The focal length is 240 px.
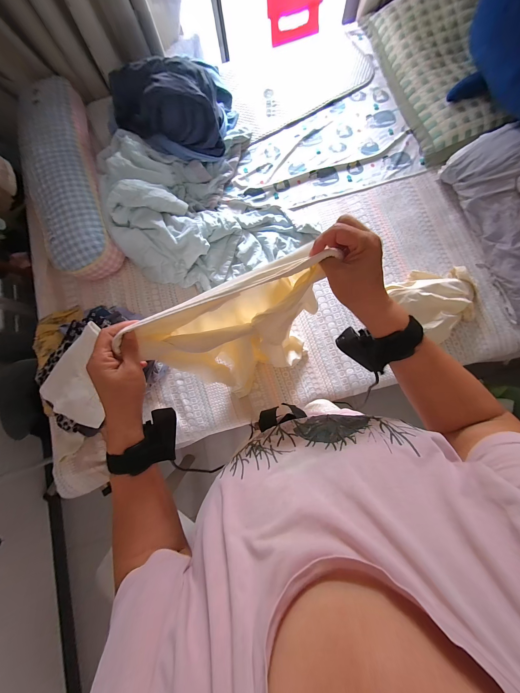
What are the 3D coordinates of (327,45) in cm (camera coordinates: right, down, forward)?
(29.2, -131.0, 105.3)

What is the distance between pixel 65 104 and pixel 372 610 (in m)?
1.493

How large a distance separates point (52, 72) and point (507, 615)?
1777 mm

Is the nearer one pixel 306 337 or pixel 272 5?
pixel 306 337

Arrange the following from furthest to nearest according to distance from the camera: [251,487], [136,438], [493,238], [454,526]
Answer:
[493,238] → [136,438] → [251,487] → [454,526]

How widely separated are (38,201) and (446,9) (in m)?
1.611

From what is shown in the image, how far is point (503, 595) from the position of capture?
0.140m

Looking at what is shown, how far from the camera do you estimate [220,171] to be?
38.10 inches

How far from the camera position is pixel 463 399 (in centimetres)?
29.6

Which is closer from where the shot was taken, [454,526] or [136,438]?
[454,526]

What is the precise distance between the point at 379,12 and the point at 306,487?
1.725 meters

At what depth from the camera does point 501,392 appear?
995 millimetres

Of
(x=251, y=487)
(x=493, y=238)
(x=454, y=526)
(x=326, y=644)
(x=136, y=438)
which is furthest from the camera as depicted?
(x=493, y=238)

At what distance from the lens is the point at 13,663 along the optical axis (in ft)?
2.975

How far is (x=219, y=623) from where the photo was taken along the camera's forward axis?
17.2 cm

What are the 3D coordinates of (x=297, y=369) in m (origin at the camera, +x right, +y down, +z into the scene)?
(0.127, 0.079, 0.828)

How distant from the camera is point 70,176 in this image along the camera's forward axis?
2.796ft

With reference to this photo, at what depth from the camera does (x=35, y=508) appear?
104.0 centimetres

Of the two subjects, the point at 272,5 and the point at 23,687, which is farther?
the point at 272,5

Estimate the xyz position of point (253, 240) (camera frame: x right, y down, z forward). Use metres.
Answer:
(-0.024, -0.389, 0.888)

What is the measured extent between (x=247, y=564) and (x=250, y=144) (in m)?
1.280

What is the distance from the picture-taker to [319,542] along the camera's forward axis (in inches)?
7.40

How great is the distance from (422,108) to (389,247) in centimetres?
51.7
